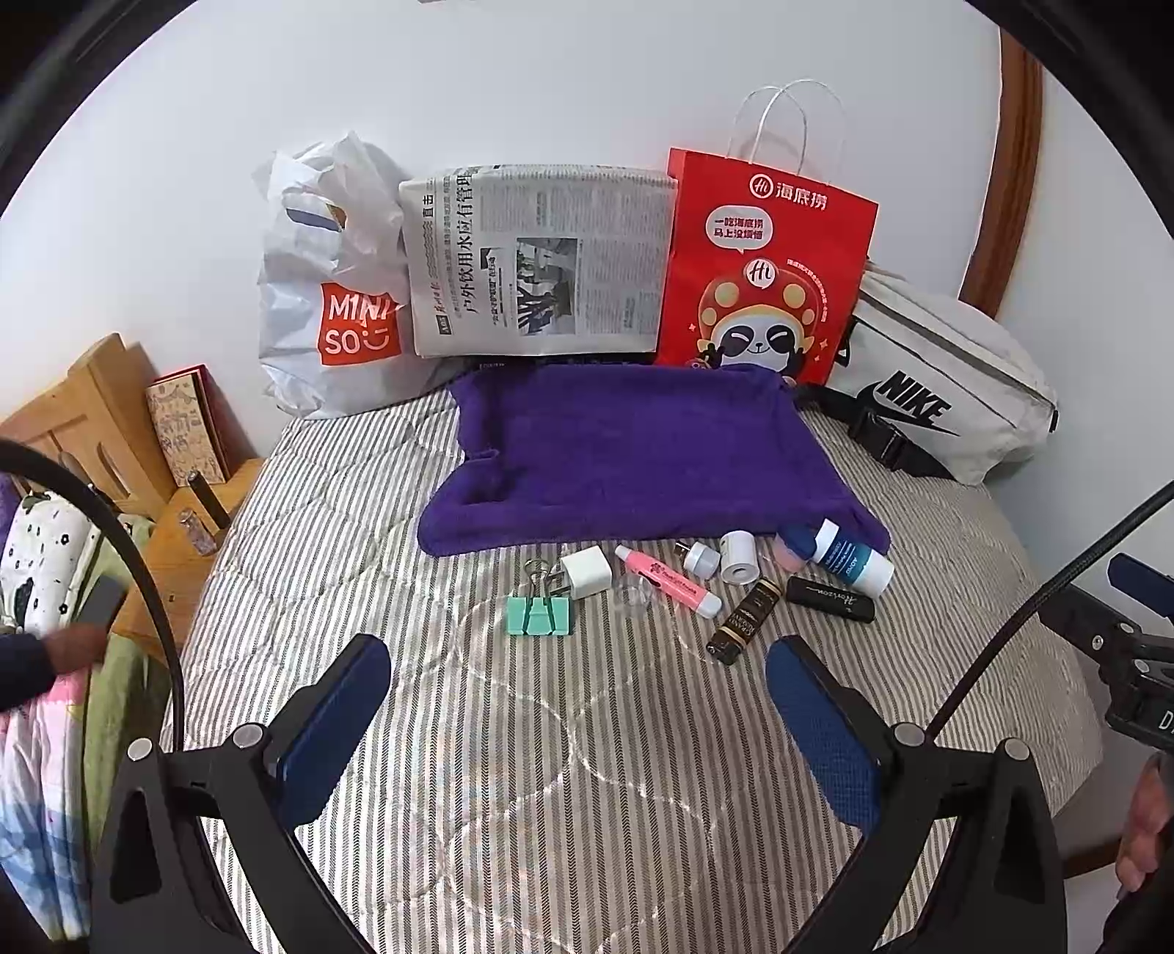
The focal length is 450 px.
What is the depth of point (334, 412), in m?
0.447
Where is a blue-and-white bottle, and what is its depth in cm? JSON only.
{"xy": [851, 563], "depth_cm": 31.0}
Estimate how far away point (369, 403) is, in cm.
44.9
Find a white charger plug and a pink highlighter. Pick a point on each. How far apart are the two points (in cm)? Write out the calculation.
White charger plug: pixel (585, 573), depth ≈ 30.6 cm
Pink highlighter: pixel (666, 581), depth ≈ 31.7 cm
Difference in the image plane ≈ 5.9 cm
Depth difference = 31.7 − 30.6 = 1.1 cm
Total distance = √(difference in the image plane² + depth difference²) = √(5.9² + 1.1²) = 6.0 cm
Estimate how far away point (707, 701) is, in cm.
26.6
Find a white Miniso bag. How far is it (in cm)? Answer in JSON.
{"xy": [330, 293], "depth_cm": 34.9}
